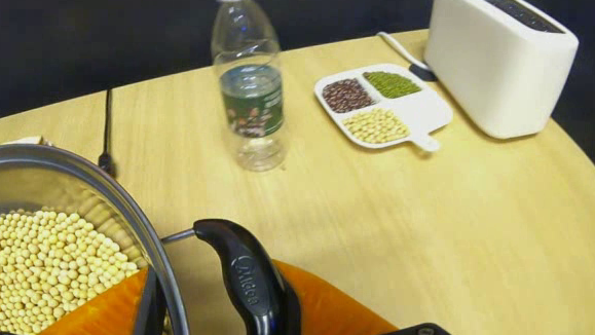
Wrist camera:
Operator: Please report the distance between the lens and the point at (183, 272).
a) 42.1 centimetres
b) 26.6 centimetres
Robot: b) 26.6 centimetres
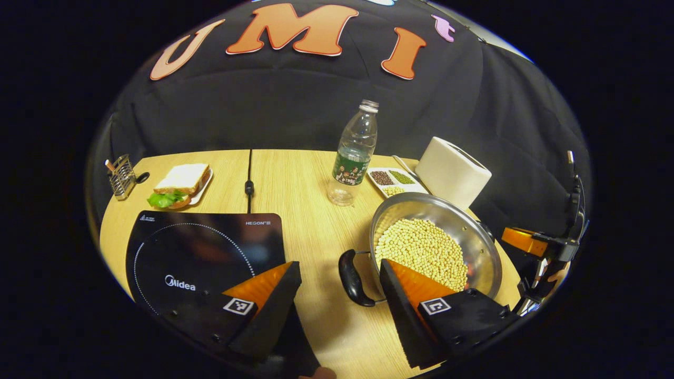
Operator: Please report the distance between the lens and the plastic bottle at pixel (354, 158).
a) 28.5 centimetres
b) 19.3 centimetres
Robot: a) 28.5 centimetres
